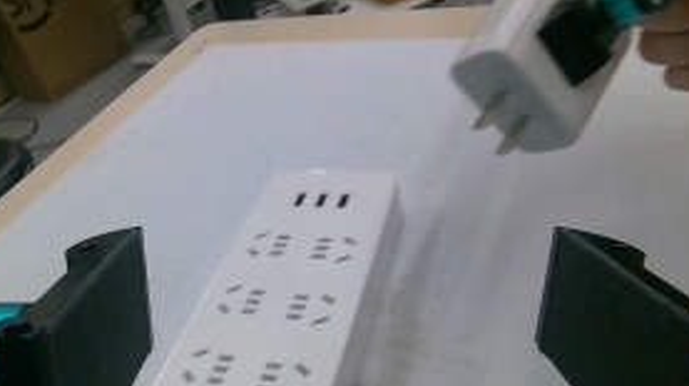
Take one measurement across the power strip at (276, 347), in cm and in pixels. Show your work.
Physical size: about 8.9 cm
Edge pixels: (190, 322), (357, 372)
Size in the image = sqrt((357 - 190)^2 + (372 - 322)^2) = 174 px
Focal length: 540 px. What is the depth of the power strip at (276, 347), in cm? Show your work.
Depth = focal length * physical size / size in the image = 540 * 8.9 / 174 = 27.6 cm
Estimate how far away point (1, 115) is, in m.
2.754
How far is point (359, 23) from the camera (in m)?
0.606
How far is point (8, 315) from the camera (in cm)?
7.9
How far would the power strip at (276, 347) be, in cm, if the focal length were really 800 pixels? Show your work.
Depth = focal length * physical size / size in the image = 800 * 8.9 / 174 = 40.9 cm
